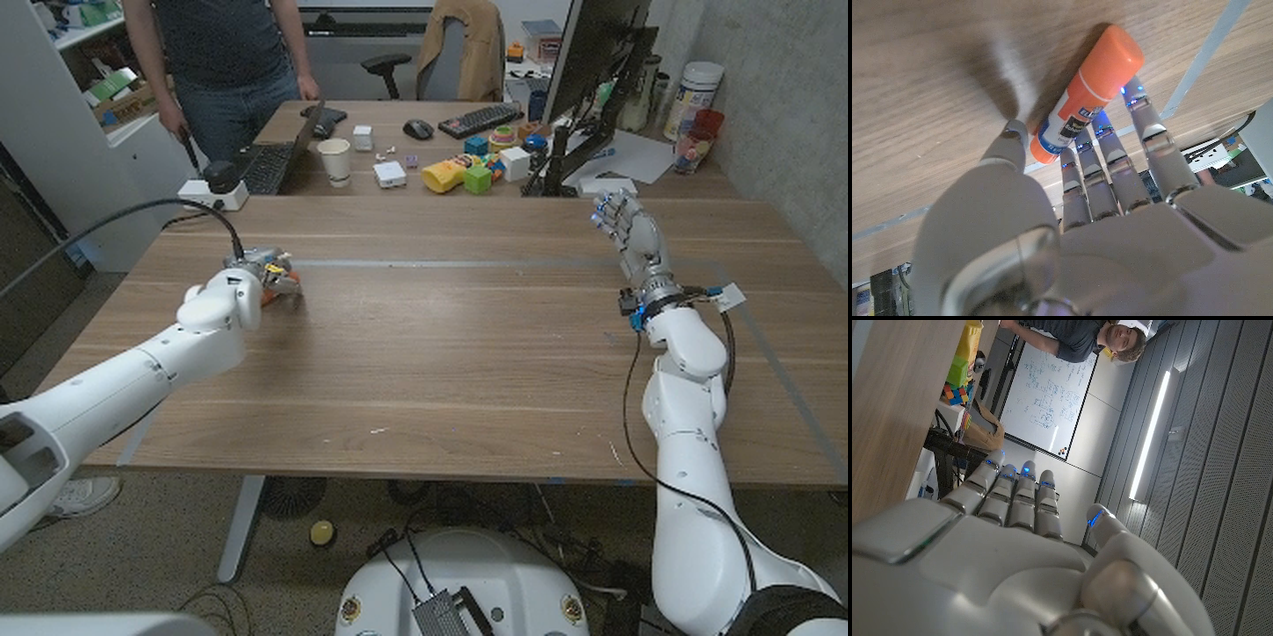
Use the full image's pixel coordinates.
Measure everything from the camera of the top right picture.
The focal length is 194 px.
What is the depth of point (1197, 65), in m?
0.17
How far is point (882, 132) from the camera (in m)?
0.12
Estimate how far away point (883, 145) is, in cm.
12.7
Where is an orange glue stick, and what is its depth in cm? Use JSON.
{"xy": [1085, 92], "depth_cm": 11.5}
